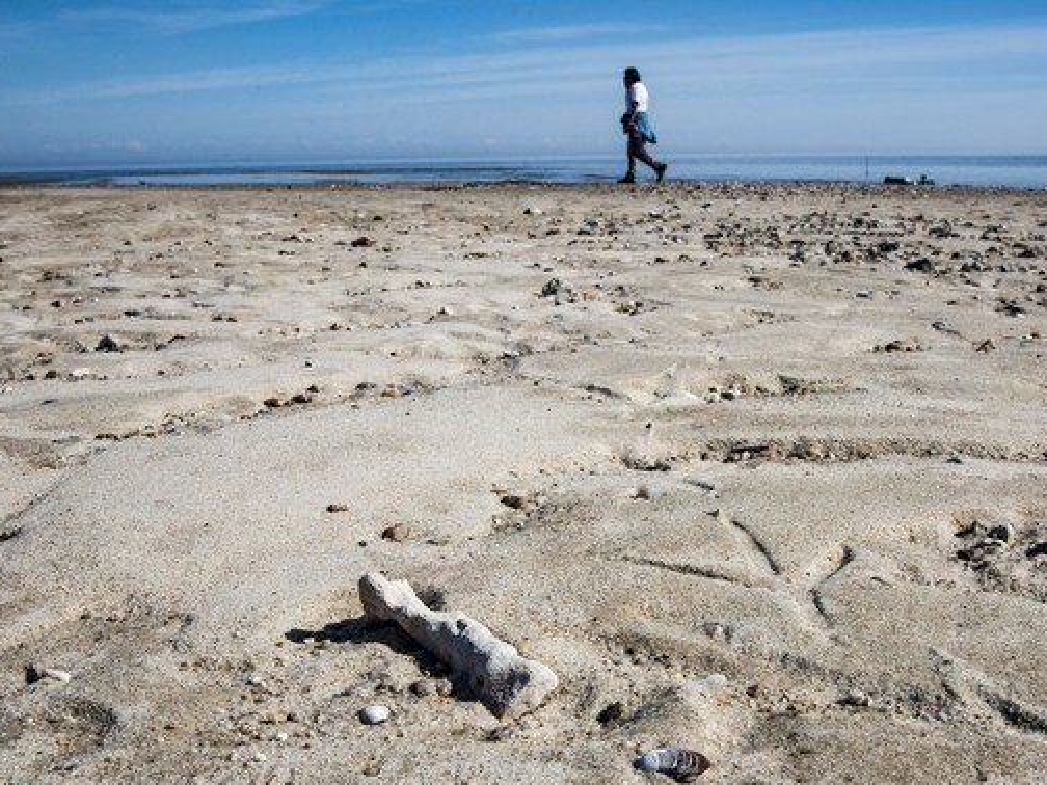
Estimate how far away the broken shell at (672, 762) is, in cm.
48.9
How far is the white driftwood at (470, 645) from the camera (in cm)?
57.5
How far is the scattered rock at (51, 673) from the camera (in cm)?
58.0
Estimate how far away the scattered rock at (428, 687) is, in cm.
56.5
